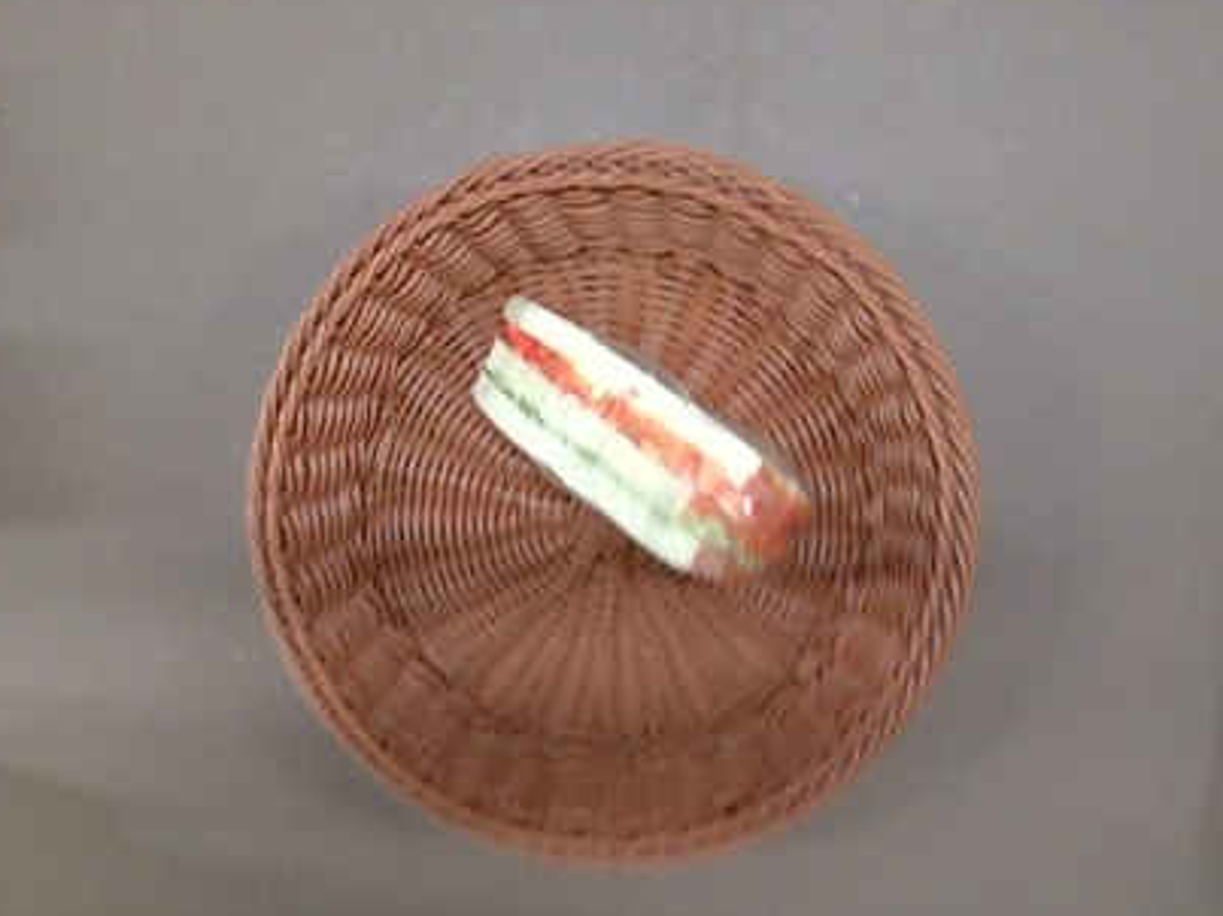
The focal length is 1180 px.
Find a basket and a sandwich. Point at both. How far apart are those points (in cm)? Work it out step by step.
Basket: at (420, 683), depth: about 52.9 cm
Sandwich: at (635, 441), depth: about 41.1 cm
Gap across the image: about 13.0 cm
Depth gap = 52.9 - 41.1 = 11.8 cm
Straight-line distance = sqrt(gap across the image^2 + depth gap^2) = sqrt(13.0^2 + 11.8^2) = 17.6 cm
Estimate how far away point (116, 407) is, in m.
0.526
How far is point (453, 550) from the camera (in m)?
0.521
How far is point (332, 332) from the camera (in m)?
0.458
